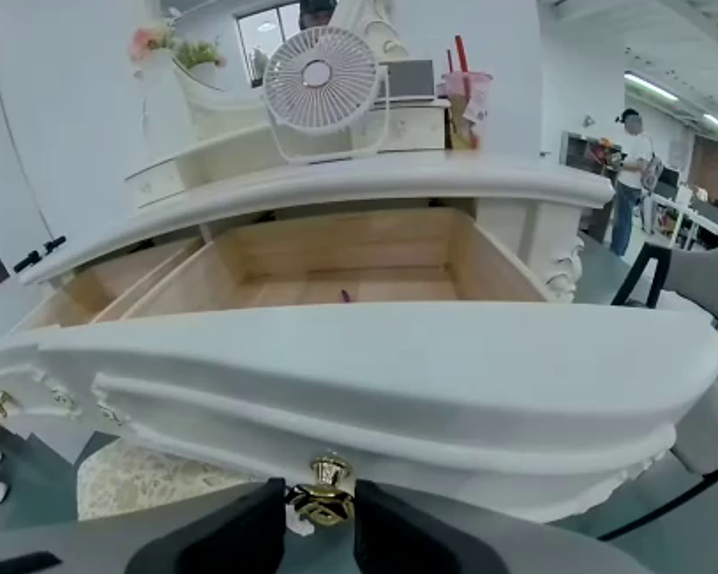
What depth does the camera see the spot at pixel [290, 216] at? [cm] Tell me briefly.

Around 35.5cm.

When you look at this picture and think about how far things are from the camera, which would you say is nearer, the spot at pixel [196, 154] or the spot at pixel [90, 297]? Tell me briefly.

The spot at pixel [90, 297] is closest.

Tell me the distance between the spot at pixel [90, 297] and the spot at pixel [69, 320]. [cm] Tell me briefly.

Around 6.5cm.

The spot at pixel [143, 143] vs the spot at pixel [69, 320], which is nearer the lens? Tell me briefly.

The spot at pixel [69, 320] is nearer the lens.

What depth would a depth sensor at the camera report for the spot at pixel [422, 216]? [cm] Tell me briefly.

It's 33.7cm away.

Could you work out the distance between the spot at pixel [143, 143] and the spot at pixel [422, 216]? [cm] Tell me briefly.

Around 77.3cm, point to point.

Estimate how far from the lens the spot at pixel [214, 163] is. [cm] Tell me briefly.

Approximately 57.2cm.

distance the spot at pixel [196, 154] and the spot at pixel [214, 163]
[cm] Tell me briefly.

approx 4.7cm

